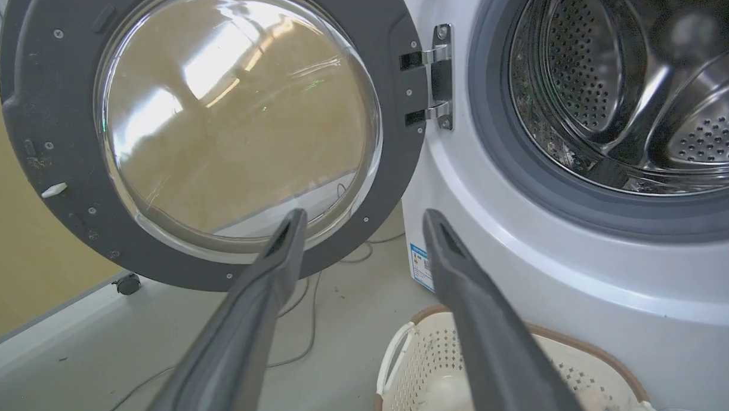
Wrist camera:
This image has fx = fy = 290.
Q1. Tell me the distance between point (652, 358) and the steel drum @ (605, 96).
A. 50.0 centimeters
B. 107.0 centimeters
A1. A

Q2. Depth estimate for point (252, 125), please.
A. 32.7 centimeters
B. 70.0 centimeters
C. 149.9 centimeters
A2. A

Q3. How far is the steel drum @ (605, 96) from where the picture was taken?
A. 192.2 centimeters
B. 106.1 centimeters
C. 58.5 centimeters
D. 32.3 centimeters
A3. C

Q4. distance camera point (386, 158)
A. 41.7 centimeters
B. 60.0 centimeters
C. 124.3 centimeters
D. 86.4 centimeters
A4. A

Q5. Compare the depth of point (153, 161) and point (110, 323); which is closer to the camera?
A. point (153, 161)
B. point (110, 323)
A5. A

